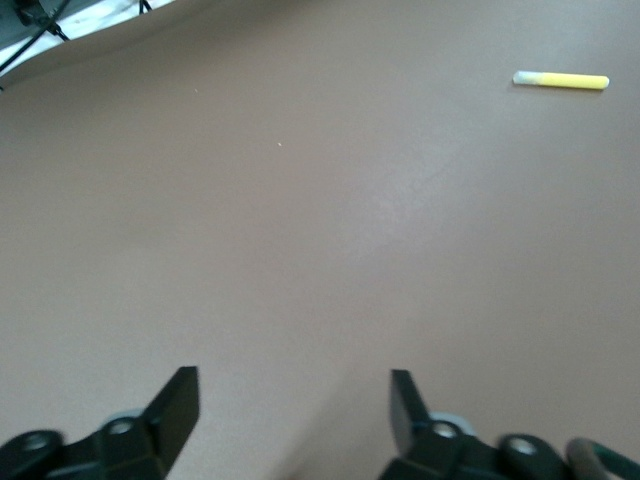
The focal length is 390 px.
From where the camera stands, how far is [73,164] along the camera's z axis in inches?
15.80

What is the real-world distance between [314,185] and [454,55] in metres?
0.313

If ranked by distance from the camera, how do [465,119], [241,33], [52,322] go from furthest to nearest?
[241,33] > [465,119] > [52,322]

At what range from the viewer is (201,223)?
0.379 metres

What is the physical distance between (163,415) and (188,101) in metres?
0.421

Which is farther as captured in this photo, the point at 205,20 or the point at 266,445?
the point at 205,20

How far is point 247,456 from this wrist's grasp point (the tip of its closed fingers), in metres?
0.163

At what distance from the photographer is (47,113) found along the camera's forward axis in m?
0.432

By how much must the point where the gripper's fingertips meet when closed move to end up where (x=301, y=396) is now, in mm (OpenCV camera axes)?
(-6, 64, 144)

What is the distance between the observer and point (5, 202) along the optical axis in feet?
1.223

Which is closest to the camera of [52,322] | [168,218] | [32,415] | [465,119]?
[32,415]

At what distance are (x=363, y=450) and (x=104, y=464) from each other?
23.8 centimetres

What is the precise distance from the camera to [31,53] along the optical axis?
47.7 cm

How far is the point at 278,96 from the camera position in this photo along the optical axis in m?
0.476

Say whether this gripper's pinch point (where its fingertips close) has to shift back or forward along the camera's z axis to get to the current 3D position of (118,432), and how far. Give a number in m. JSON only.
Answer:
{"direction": "back", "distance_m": 0.057}

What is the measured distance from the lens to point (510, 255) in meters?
0.388

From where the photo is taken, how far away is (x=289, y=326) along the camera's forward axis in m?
0.335

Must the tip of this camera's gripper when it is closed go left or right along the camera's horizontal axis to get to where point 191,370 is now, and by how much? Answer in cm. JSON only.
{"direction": "left", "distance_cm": 3.9}

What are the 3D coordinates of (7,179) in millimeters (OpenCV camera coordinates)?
(-317, -63, 386)

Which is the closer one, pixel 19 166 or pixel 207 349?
pixel 207 349

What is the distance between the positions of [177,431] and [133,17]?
58.4 cm

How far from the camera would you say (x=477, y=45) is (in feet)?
1.844

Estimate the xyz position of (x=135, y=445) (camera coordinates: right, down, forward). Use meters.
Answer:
(-0.050, 0.055, 0.102)

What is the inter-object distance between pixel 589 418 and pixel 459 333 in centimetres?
12.1

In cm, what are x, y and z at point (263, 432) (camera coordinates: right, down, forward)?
(-4.5, 14.5, 29.3)

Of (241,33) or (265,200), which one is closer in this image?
(265,200)

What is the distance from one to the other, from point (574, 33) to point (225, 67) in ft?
1.759
